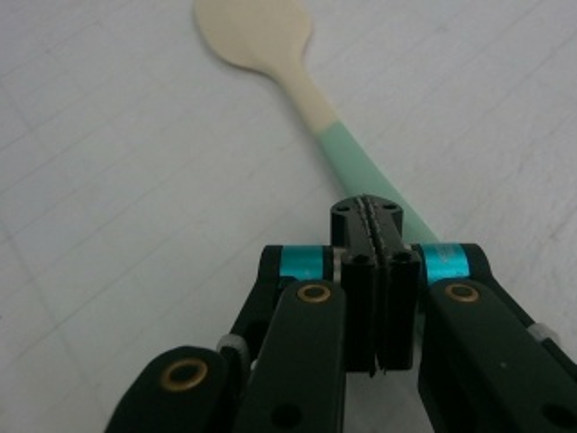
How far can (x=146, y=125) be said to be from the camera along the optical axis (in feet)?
0.487

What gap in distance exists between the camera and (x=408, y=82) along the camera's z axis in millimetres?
137

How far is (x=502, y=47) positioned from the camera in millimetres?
138

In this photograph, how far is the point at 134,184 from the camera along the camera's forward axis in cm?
13.7

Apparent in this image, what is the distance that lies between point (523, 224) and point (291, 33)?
0.373 ft

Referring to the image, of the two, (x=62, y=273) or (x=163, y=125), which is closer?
(x=62, y=273)

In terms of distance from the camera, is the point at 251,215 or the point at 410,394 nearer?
the point at 410,394

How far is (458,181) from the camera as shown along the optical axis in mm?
116

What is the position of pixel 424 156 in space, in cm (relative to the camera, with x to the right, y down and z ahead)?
(4.4, -1.9, 12.2)

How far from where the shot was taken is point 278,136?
0.136 metres

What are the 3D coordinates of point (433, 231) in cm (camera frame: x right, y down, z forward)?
(4.2, 0.4, 11.0)

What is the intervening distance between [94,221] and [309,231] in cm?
7.0

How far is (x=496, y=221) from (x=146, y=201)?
0.109m

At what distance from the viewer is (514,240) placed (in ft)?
0.343

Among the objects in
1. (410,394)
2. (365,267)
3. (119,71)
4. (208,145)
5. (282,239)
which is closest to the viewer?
(365,267)

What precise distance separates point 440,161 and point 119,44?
14.2 cm

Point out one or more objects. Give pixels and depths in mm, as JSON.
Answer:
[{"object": "pale spoon", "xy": [274, 46], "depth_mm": 157}]

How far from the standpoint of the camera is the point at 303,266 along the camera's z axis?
75mm
